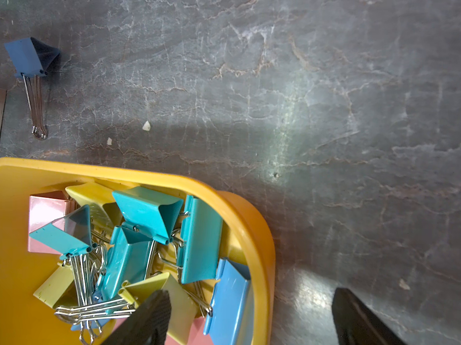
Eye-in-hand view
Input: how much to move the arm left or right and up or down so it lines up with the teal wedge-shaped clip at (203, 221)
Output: Adjust 0.030 m left and 0.007 m up.
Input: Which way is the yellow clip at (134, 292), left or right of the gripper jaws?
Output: Should be left.
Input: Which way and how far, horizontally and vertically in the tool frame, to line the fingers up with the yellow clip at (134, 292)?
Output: It's 0.073 m left and 0.029 m down in the gripper's frame.
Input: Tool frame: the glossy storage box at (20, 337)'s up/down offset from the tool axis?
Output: Jog 0.093 m down.
